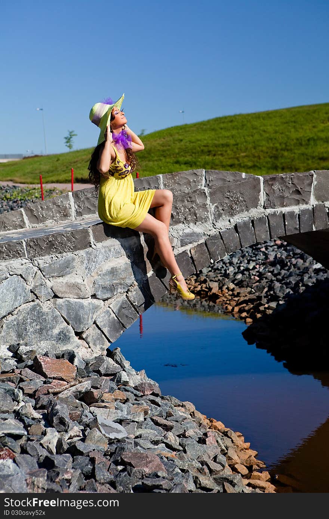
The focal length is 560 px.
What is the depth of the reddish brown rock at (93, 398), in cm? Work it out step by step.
Opposite edges: (82, 397), (101, 397)
True span ≈ 13.8 cm
Apparent span = 101 - 82 = 19 px
Depth = focal length · true span / apparent span = 560 · 13.8 / 19 = 406.7 cm
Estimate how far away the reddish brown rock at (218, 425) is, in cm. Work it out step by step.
Opposite edges: (209, 422), (226, 429)
True span ≈ 16.8 cm
Apparent span = √((226 - 209)² + (429 - 422)²) = 18 px
Depth = focal length · true span / apparent span = 560 · 16.8 / 18 = 522.7 cm
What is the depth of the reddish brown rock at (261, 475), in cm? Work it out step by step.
Opposite edges: (250, 477), (270, 477)
True span ≈ 16.7 cm
Apparent span = 270 - 250 = 20 px
Depth = focal length · true span / apparent span = 560 · 16.7 / 20 = 467.6 cm
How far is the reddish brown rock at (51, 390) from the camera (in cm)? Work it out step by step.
Opposite edges: (34, 396), (66, 383)
True span ≈ 25.0 cm
Apparent span = √((66 - 34)² + (396 - 383)²) = 35 px
Depth = focal length · true span / apparent span = 560 · 25.0 / 35 = 400.0 cm
